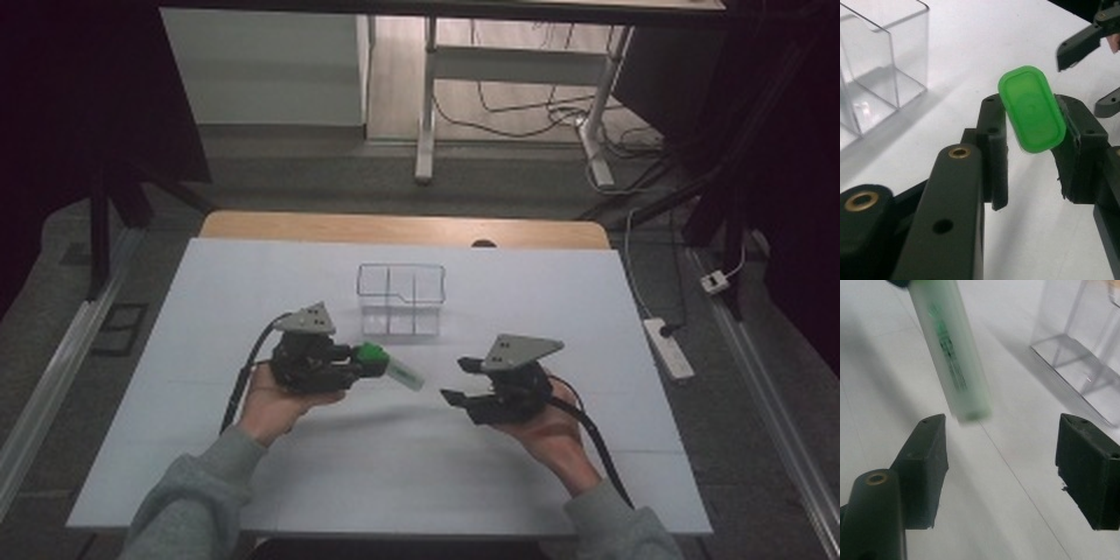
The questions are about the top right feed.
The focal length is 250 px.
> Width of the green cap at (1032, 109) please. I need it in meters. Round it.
Best guess: 0.02 meters.
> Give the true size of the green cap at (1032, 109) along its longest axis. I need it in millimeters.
It's about 31 millimeters long.
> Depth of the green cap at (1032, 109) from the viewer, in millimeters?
Depth: 93 millimeters.
